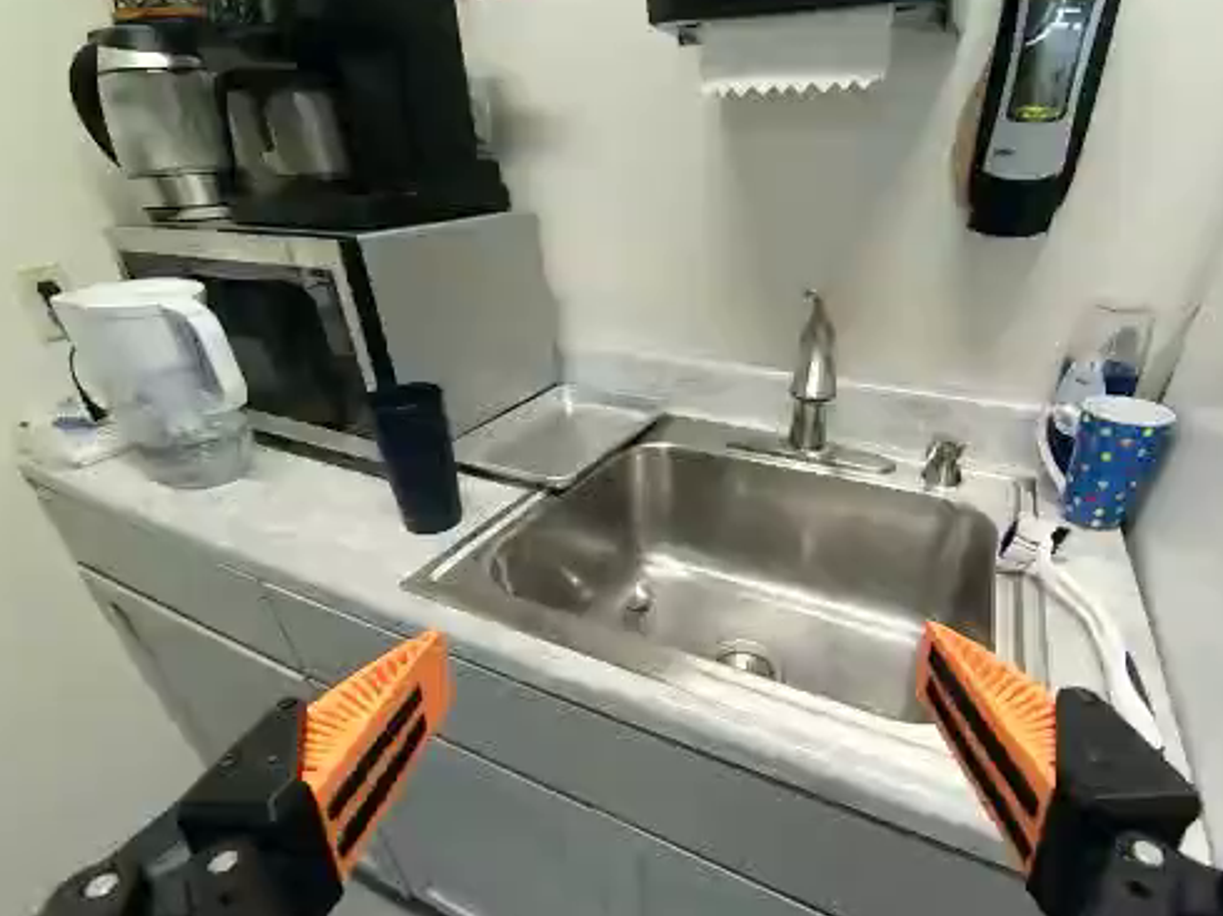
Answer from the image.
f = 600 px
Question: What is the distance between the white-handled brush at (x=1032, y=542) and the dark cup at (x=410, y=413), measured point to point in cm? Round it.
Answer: Somewhere around 66 cm.

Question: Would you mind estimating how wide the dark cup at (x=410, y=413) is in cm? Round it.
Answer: Somewhere near 7 cm.

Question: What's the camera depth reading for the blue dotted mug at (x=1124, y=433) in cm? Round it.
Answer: Around 63 cm.

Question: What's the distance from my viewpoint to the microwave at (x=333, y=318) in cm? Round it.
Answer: Estimated at 72 cm.

